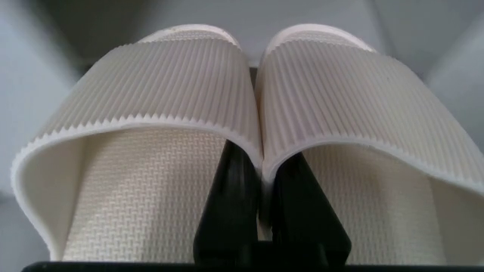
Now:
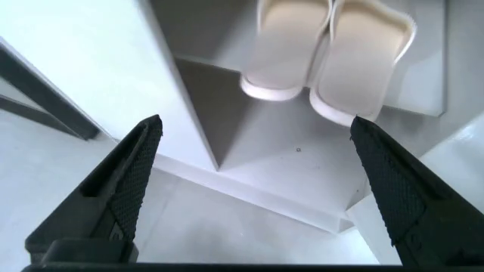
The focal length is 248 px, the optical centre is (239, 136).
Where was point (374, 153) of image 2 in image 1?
on the gripper
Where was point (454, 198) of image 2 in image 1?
on the gripper
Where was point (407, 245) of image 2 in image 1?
on the gripper
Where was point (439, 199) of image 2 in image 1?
on the gripper
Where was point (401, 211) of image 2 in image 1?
on the gripper
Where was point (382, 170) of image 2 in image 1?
on the gripper
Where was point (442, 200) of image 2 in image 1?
on the gripper
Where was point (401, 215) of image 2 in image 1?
on the gripper
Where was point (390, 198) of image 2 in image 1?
on the gripper
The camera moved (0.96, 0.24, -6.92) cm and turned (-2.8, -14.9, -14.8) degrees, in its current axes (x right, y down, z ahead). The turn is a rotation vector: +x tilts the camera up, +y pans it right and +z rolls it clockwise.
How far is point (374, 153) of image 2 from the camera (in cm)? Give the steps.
Same point in image 1: it moves with the camera, so can't triangulate
Depth ≈ 10.3 cm
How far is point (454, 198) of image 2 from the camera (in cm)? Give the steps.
Same point in image 1: it moves with the camera, so can't triangulate
Depth ≈ 7.5 cm
